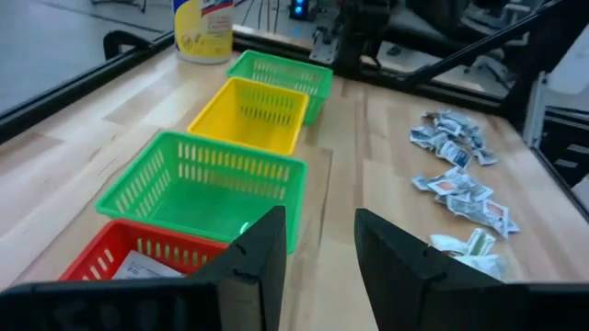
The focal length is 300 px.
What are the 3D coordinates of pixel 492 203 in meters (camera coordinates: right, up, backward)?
(0.258, -0.047, -0.390)

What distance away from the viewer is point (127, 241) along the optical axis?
0.716 ft

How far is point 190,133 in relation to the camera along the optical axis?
302 millimetres

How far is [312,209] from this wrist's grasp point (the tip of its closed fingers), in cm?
22.6

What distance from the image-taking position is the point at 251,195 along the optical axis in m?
0.325

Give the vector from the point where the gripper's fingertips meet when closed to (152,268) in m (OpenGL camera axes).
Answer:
(-0.118, -0.056, -0.111)

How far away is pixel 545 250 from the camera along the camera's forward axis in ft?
1.148

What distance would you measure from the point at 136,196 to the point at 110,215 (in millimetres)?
49

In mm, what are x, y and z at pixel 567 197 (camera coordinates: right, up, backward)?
(408, -44, -446)

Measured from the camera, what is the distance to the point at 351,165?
40.8 centimetres

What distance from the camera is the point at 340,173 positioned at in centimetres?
39.2

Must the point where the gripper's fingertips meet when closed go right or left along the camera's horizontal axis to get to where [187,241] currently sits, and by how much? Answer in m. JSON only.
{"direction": "left", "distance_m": 0.088}

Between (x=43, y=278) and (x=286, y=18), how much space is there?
12.606 ft

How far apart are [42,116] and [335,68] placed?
0.502 m

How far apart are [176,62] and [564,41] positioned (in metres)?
0.709

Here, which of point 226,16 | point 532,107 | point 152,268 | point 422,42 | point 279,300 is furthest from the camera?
point 422,42

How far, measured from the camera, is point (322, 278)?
10.69 inches

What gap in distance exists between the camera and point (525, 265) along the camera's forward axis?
326mm

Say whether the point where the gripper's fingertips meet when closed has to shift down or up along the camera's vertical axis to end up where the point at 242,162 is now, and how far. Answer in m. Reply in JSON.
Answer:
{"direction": "up", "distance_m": 0.025}

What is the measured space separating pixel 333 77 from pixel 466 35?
0.460m

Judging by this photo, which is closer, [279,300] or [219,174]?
[279,300]

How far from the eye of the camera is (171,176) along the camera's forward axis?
0.315 meters

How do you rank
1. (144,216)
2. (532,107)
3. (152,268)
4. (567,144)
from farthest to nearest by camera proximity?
1. (567,144)
2. (532,107)
3. (144,216)
4. (152,268)

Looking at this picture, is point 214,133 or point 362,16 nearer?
point 214,133

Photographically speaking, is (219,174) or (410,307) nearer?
(410,307)

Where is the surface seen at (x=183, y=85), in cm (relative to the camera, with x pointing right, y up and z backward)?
(-18.9, 13.9, -49.4)

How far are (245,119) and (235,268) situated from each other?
395 mm
